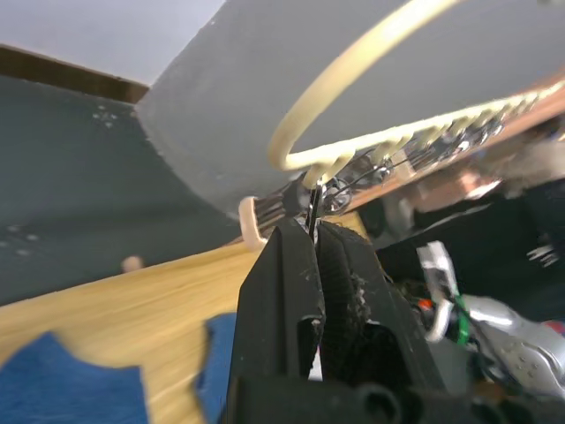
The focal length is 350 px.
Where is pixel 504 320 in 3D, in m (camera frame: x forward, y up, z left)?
(0.410, -0.128, -0.264)

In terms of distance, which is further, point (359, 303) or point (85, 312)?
point (85, 312)

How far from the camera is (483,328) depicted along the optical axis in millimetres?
408

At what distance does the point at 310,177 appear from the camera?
9.3cm

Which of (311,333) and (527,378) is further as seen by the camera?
(527,378)

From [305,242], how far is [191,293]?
0.778 feet

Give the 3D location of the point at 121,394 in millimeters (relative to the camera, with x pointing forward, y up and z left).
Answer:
(234, -124, 110)

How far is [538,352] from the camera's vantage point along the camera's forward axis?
366 mm

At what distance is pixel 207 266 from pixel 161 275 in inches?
2.05

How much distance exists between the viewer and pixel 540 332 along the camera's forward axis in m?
0.385

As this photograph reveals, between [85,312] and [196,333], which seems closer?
[85,312]

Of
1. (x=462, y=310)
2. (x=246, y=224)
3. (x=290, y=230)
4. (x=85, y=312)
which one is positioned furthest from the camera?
(x=462, y=310)

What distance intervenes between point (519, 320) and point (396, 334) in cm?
45.6

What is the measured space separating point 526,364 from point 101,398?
41.1 cm

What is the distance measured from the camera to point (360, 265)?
0.242 feet

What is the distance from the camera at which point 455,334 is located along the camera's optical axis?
409 mm

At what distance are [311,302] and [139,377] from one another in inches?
9.13

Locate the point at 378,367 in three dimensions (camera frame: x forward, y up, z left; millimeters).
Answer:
(63, -28, -17)

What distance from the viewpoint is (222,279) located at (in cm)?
32.3

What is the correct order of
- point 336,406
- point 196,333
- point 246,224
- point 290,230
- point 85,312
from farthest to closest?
point 196,333, point 85,312, point 246,224, point 290,230, point 336,406

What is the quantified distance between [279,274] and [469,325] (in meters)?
0.421

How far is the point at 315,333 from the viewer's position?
6.4 cm

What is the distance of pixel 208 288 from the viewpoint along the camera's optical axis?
31.0cm
